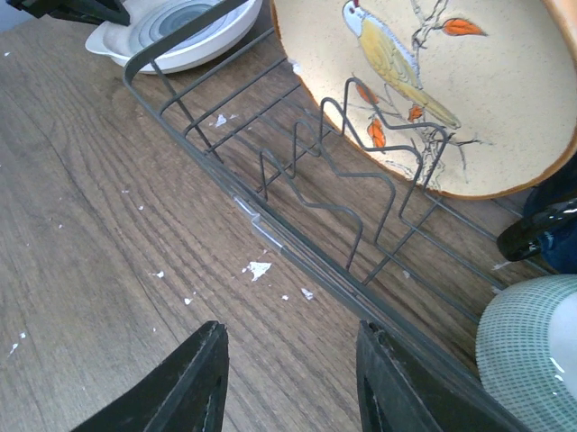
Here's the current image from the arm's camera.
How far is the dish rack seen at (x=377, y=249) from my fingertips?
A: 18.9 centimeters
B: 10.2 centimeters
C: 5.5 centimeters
A
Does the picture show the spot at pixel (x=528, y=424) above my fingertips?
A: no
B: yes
A
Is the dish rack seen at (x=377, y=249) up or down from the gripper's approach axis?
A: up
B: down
B
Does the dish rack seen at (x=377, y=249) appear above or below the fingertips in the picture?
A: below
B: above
B
